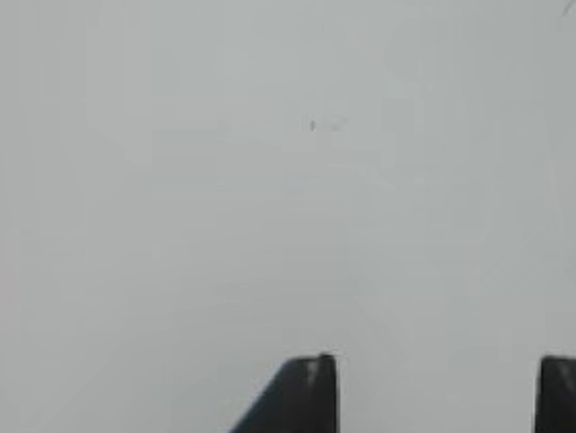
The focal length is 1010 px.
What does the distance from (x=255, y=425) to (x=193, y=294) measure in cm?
30.9

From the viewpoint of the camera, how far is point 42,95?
48.5cm

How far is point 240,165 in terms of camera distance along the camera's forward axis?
1.472 ft

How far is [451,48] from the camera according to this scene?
1.589 feet

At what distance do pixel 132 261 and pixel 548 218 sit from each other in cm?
17.2

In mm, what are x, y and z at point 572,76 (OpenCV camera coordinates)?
(135, -66, 466)

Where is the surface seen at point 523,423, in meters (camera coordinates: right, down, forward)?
(0.085, 0.075, 0.361)

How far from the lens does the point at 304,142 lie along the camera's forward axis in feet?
1.49

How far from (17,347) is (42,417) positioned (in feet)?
0.11

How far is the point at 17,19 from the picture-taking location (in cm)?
52.0

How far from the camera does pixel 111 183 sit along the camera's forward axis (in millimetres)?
448

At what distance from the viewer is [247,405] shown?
0.38 meters

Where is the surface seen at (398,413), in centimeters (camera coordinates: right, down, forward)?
(4.0, 7.1, 36.9)

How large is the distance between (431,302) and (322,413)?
0.969 feet

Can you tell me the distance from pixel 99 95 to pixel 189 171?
0.219 feet

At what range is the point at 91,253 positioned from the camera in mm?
425

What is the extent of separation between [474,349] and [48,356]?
160 mm

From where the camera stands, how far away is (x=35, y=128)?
1.549 ft
